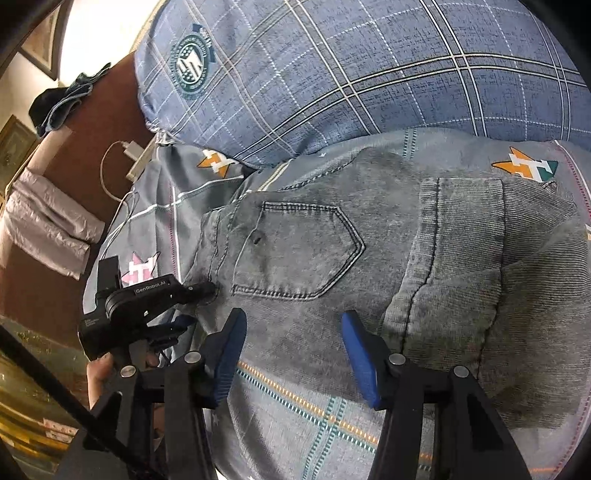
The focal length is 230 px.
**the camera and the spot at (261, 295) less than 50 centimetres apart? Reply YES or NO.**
YES

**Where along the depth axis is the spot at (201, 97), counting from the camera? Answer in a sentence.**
From the viewpoint of this photo, the spot at (201, 97) is 34.7 centimetres away.

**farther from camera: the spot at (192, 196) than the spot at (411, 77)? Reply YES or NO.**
YES

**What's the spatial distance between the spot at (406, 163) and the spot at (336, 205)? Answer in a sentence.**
The Euclidean distance from the spot at (406, 163) to the spot at (336, 205) measures 8.6 centimetres.

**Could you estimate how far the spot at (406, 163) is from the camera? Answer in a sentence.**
The spot at (406, 163) is at a depth of 20.1 centimetres.

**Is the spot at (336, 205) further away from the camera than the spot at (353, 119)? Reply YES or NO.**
NO

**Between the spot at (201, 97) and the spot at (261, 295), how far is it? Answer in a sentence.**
A straight line from the spot at (261, 295) to the spot at (201, 97) would be 38.1 centimetres long.

